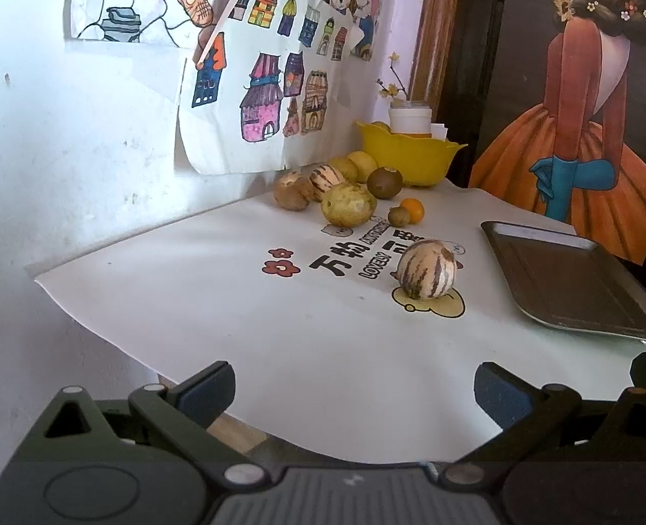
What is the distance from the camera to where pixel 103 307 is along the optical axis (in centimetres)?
21.8

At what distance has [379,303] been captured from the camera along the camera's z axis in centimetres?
28.1

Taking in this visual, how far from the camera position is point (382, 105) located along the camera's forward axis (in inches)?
29.87

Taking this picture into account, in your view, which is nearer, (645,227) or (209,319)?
(209,319)

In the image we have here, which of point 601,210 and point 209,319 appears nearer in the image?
point 209,319

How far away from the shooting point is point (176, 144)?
1.105 feet

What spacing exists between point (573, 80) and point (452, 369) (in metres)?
0.97

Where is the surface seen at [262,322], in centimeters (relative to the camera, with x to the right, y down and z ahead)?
(-3.9, 3.8, 23.9)

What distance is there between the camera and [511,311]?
0.968ft

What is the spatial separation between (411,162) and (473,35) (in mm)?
538

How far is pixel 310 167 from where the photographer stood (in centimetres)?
60.1

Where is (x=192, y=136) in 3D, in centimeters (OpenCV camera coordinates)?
(-13.1, -12.5, 34.3)

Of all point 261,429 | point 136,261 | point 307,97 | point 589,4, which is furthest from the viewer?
point 589,4

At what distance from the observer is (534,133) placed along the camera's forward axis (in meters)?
0.85

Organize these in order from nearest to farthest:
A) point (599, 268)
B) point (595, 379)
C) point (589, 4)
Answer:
point (595, 379) → point (599, 268) → point (589, 4)

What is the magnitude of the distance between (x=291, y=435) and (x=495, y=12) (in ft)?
3.58

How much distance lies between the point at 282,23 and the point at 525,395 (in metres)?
0.46

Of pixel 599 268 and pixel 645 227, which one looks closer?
pixel 599 268

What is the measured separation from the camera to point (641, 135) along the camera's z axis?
703mm

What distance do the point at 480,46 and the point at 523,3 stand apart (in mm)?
195

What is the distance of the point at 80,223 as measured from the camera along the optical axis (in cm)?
26.3

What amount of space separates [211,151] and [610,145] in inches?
38.99

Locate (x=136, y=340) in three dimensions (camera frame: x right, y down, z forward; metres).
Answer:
(-0.111, 0.045, 0.200)
